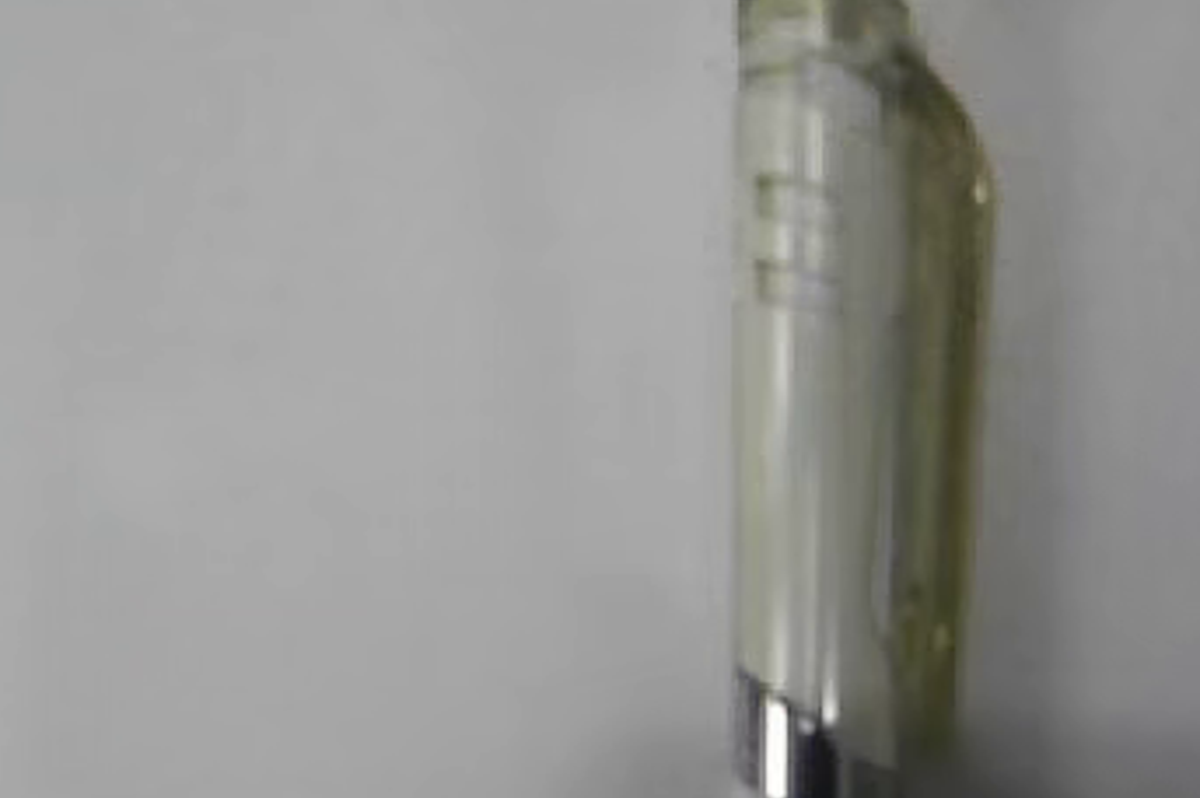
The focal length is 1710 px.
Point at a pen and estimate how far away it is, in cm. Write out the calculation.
Position in the image: (865, 190)
Endpoints: (737, 585), (968, 588)
Apparent span = √((968 - 737)² + (588 - 585)²) = 231 px
Real span ≈ 1.5 cm
Distance from the camera = focal length · real span / apparent span = 1710 · 1.5 / 231 = 11.1 cm
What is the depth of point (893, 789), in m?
0.111
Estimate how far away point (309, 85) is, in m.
0.112
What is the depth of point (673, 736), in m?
0.116
